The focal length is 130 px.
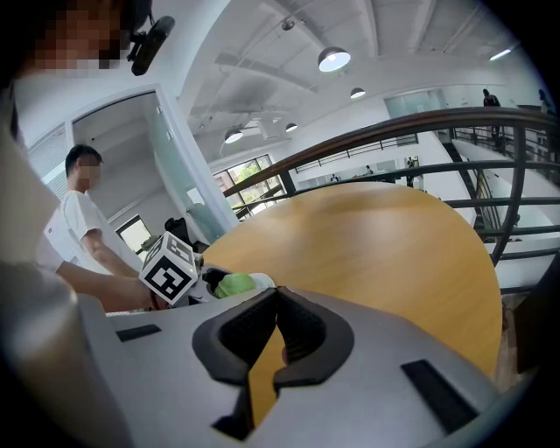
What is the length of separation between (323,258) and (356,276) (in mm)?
86

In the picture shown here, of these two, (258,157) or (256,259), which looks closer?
(256,259)

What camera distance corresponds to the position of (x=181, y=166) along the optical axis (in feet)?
3.75

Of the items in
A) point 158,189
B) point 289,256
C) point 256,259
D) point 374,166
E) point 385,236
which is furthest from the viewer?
point 374,166

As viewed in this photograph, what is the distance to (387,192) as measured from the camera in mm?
375

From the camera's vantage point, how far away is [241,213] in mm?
4778

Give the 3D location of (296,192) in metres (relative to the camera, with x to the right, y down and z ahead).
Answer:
(0.115, -0.183, 0.901)

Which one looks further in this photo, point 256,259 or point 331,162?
point 331,162

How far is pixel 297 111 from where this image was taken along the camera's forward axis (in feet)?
17.80

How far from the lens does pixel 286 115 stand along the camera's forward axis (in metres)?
5.62

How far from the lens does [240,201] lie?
5334 mm

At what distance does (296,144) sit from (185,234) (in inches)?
269.87

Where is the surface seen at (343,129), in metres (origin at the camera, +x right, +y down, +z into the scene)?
(2.908, -4.114, 4.954)

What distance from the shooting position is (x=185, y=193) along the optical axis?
58.57 inches

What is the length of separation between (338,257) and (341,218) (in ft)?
0.53

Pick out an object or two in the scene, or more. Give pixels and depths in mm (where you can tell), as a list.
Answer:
- person (76, 219)
- cabbage (233, 286): 234 mm

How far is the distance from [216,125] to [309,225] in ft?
17.41

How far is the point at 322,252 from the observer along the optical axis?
292mm
